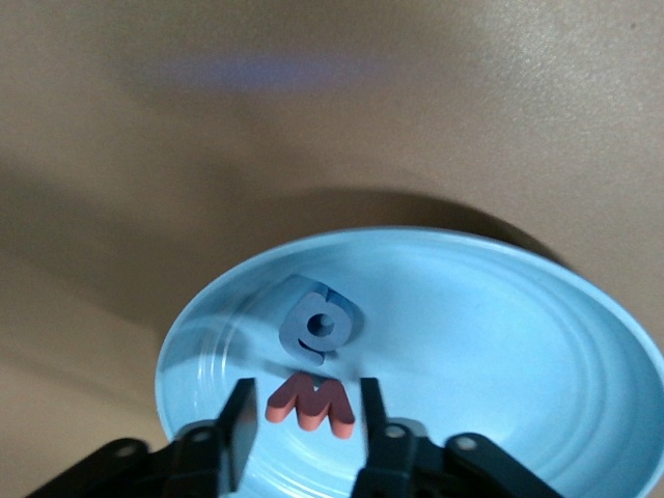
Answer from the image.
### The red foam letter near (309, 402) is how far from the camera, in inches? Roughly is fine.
6 in.

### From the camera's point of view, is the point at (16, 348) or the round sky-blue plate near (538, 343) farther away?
The point at (16, 348).

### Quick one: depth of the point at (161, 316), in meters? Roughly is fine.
0.17 m.

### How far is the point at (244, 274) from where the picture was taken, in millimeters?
131 mm.

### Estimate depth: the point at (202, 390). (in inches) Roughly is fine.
7 in.

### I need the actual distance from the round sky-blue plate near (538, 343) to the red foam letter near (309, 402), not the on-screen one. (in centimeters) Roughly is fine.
9 cm.

